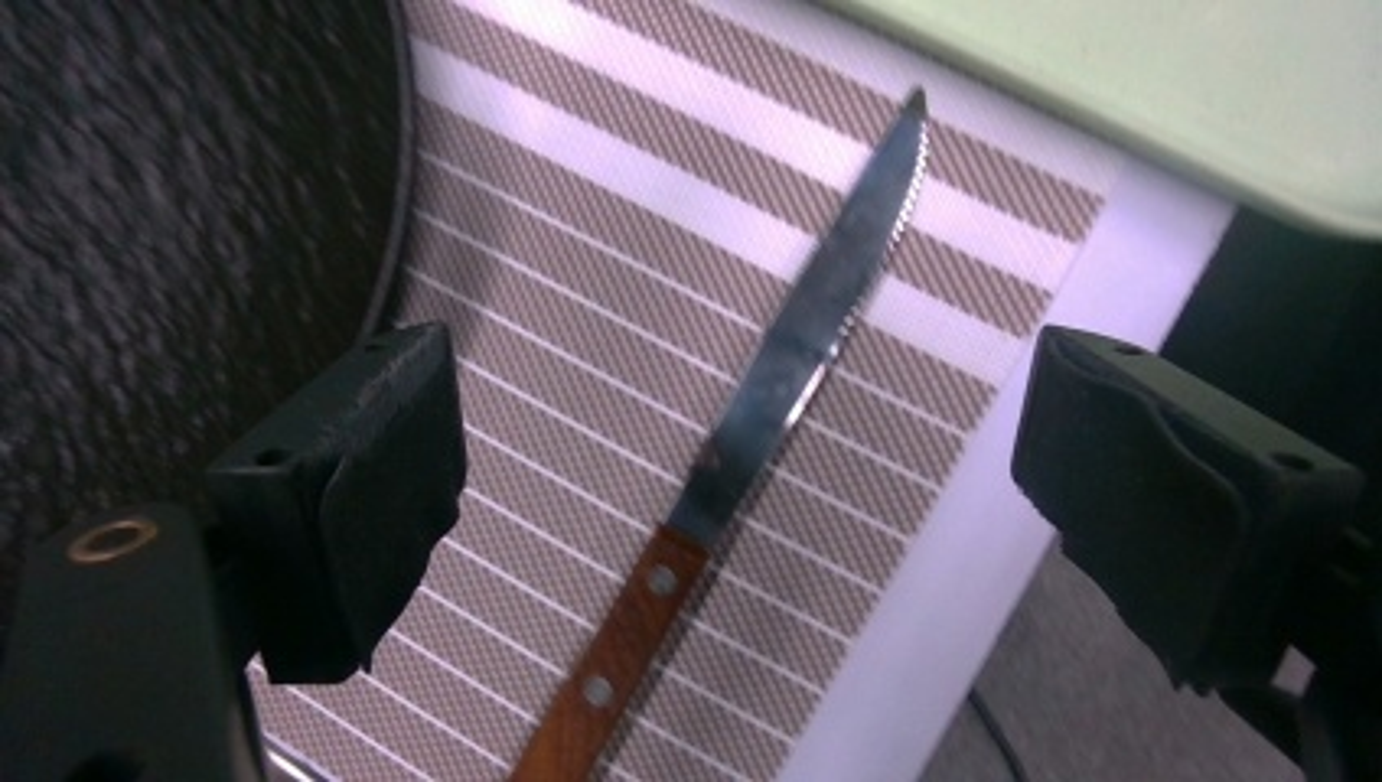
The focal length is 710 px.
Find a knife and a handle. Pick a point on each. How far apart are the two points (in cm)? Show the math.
Knife: at (803, 337), depth ~ 15.3 cm
Handle: at (588, 708), depth ~ 15.7 cm
Offset in the image plane ~ 9.5 cm
Depth offset = 15.7 - 15.3 = 0.4 cm
Straight-line distance = sqrt(offset in the image plane**2 + depth offset**2) = sqrt(9.5**2 + 0.4**2) = 9.5 cm
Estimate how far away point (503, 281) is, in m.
0.163
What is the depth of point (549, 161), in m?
0.161
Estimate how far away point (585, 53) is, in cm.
16.0
